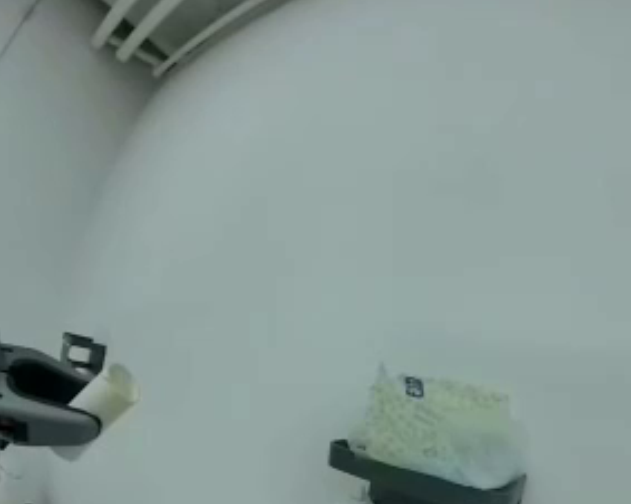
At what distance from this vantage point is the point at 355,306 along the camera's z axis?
0.442m

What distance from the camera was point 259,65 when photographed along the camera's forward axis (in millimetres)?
1099

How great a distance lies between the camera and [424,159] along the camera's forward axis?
1.575 feet

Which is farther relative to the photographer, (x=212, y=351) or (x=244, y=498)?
(x=212, y=351)

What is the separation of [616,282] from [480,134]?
0.282 m

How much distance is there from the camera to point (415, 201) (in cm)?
45.4

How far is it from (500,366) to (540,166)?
0.845 feet

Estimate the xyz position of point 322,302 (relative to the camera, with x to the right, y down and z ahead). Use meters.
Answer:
(0.008, 0.068, 0.484)

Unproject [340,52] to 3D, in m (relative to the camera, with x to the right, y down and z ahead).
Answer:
(0.027, -0.475, 0.818)

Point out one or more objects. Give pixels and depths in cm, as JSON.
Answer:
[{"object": "holder", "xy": [424, 487], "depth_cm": 20.8}]

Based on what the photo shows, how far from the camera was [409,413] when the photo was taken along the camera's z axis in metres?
0.250

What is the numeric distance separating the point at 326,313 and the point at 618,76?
0.541 m

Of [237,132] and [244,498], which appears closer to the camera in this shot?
[244,498]

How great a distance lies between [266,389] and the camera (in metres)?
0.489

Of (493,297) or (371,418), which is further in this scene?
(493,297)

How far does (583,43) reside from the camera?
0.416 m

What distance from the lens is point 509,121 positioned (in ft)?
1.381

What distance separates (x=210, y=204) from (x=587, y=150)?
0.750 meters
